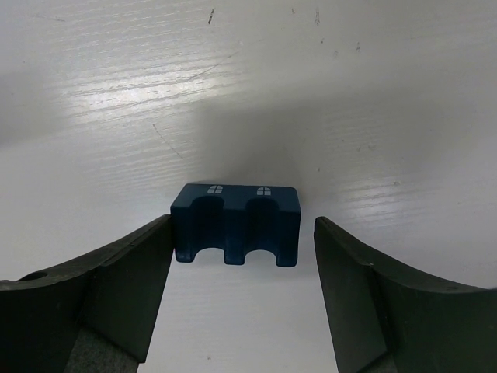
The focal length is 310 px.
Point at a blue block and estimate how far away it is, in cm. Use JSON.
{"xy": [238, 219], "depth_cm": 13.8}
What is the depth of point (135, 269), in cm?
10.2
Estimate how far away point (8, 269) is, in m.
0.187
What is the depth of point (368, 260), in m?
0.089
